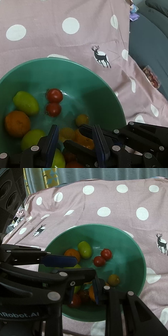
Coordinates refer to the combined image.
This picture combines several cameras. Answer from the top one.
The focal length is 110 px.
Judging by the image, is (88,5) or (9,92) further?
(88,5)

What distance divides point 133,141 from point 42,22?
1.349ft

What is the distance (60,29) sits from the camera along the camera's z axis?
14.29 inches

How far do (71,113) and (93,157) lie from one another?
134 mm

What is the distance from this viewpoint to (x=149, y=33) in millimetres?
538

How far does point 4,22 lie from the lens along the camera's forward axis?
0.250 m

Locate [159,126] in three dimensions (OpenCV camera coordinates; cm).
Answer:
(10.6, 5.3, 11.6)

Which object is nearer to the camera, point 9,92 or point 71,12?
point 9,92

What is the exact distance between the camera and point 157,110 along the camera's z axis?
0.453 meters

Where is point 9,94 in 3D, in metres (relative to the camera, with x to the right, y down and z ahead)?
(-0.115, 0.013, 0.142)

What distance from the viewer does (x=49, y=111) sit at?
0.180m

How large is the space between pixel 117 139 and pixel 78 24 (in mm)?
404

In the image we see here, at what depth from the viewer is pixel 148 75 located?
474mm

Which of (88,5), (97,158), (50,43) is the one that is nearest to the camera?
(97,158)

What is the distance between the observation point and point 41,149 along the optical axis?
0.068 m

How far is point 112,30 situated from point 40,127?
44.0 centimetres

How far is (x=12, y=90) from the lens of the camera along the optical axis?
146 mm
